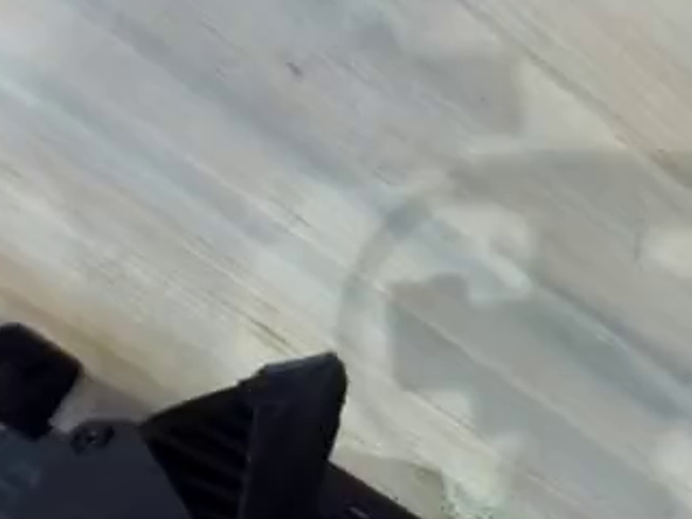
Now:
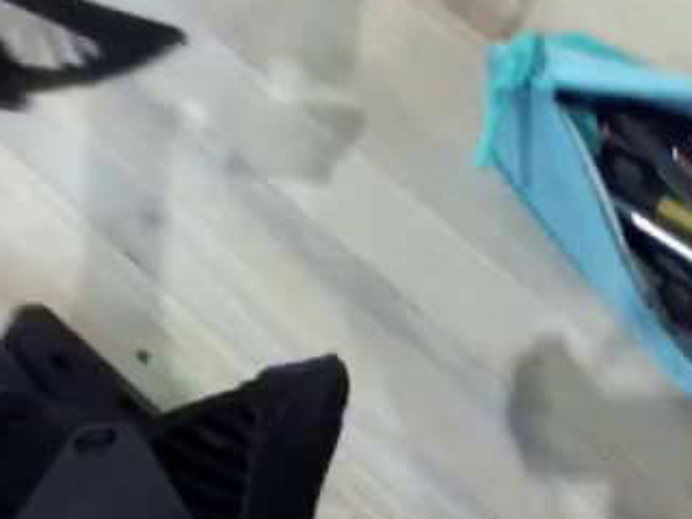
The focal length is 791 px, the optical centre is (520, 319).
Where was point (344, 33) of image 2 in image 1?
out of view
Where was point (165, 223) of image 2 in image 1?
out of view
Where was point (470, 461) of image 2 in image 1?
[44, 49]
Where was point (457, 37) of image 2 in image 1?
out of view
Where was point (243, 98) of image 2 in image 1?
out of view
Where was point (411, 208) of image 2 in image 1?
out of view
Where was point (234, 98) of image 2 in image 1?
out of view
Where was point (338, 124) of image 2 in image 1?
out of view
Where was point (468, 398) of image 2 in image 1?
out of view
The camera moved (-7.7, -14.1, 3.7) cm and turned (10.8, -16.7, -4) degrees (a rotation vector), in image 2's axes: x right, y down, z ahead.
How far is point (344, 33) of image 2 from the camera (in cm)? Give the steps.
Same point in image 1: out of view, so can't triangulate
Depth ≈ 43.7 cm
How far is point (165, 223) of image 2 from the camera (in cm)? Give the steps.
Same point in image 1: out of view, so can't triangulate
Depth ≈ 46.4 cm
